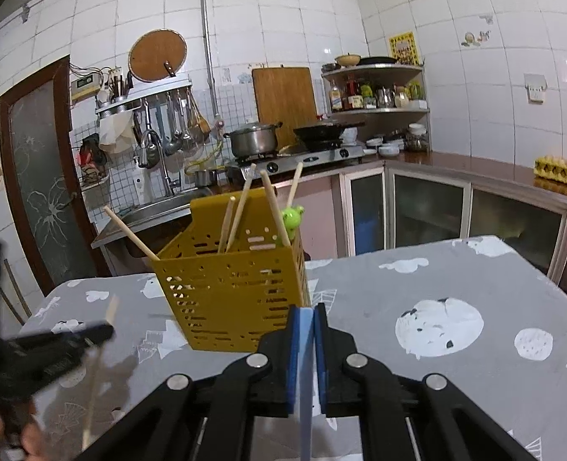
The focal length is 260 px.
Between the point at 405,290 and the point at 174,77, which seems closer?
the point at 405,290

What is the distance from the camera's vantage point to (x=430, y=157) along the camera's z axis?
1322 mm

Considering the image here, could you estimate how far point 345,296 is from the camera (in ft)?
1.087

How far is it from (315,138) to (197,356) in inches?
52.50

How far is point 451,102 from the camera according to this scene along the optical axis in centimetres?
130.0

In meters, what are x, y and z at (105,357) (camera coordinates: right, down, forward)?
(-0.263, 0.176, 0.274)

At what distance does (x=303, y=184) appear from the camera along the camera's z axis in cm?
124.8

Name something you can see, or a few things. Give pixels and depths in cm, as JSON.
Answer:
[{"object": "yellow perforated utensil holder", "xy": [237, 291], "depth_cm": 24.3}, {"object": "light blue flat handle", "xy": [306, 387], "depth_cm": 10.4}, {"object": "green frog-headed utensil", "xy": [292, 220], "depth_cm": 21.1}, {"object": "worktop", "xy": [451, 278], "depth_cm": 31.3}]

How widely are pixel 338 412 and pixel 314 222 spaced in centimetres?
130.6

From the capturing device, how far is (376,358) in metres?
0.228

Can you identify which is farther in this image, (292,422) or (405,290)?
(405,290)

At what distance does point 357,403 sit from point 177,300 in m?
0.246

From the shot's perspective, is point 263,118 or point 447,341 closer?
point 447,341

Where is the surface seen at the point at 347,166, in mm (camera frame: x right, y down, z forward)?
(331, -336, 1293)

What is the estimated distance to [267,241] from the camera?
0.301 m

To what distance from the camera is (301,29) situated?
1494 millimetres

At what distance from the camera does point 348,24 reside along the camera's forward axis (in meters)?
1.610

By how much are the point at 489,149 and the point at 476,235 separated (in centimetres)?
68.1
